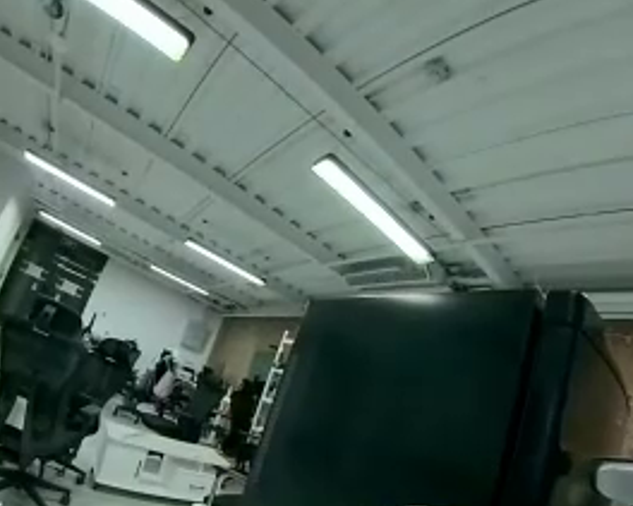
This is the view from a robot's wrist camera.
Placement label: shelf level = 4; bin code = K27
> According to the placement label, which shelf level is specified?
The specified shelf level is 4.
> between pixel (257, 272) and the point at pixel (418, 413) which is further from camera
pixel (257, 272)
> How far does the camera sit from pixel (142, 284) (feet)? Roughly is fine.
17 feet
> How far does pixel (406, 346) lie from the point of view of this shot (feet)? Roughly is fine.
1 foot
> how far apart pixel (142, 284) and the point at pixel (418, 413)
[feet] Roughly is fine.
18 feet
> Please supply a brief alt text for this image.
Tilted view of an indoor workspace
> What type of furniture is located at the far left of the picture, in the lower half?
It is a dark office chair.
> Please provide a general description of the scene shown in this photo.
The photo shows a tilted view of an indoor workspace with a pale, beamed ceiling and several long, bright light fixtures. A large dark, box-like object stands in the foreground on the right. Dark office chairs and a white cabinet or desk are visible on the left, with assorted cluttered items behind them.
